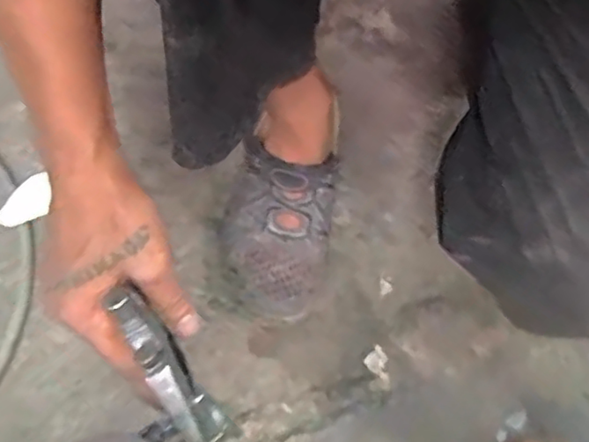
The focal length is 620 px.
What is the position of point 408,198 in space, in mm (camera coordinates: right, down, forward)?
(125, -25, 676)

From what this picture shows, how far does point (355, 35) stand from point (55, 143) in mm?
479

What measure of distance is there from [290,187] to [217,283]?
4.93 inches

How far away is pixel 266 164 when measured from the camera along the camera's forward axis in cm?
59.5

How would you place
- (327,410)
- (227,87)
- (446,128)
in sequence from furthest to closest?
(446,128) → (327,410) → (227,87)

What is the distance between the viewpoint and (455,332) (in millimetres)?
611

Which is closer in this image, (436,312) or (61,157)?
(61,157)

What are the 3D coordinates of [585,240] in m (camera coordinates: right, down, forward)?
(0.211, 0.014, 0.448)

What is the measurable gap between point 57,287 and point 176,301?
7.0cm

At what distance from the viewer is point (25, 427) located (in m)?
0.616

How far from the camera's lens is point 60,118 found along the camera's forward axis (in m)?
0.357

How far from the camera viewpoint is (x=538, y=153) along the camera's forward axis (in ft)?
1.521

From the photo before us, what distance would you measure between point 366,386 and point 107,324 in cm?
31.2

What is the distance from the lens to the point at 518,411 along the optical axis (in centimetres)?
59.1

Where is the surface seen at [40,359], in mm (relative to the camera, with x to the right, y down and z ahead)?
(-252, 136, 639)

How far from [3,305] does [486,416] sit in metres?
0.486

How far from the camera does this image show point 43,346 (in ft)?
2.107

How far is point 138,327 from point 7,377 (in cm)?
34.9

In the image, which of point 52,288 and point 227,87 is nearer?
point 52,288

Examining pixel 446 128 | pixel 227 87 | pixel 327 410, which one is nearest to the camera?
pixel 227 87

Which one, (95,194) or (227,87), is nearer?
(95,194)

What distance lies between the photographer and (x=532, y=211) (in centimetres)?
46.2

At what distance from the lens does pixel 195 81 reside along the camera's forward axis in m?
0.378
